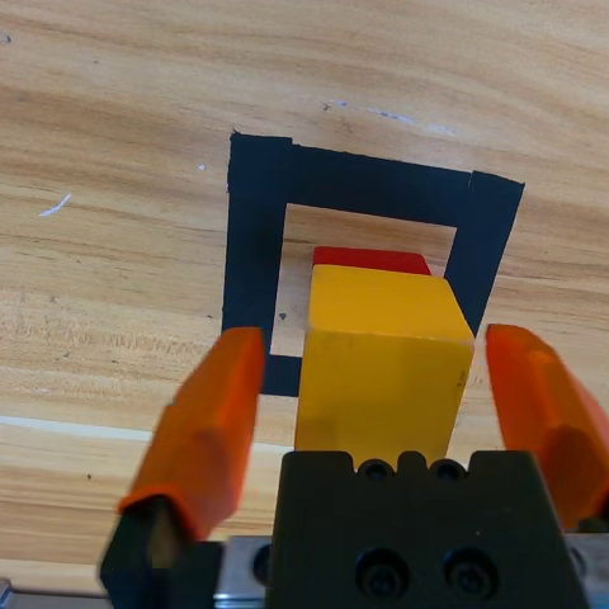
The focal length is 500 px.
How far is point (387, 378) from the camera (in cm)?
11.4
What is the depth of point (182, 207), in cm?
17.4
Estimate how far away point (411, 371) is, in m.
0.114
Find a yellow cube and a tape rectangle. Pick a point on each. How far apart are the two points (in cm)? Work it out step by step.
Yellow cube: at (381, 360), depth ≈ 11.2 cm
Tape rectangle: at (248, 229), depth ≈ 17.8 cm
Gap across the image ≈ 6.0 cm
Depth gap = 17.8 − 11.2 = 6.6 cm
Straight-line distance = √(gap across the image² + depth gap²) = √(6.0² + 6.6²) = 8.9 cm
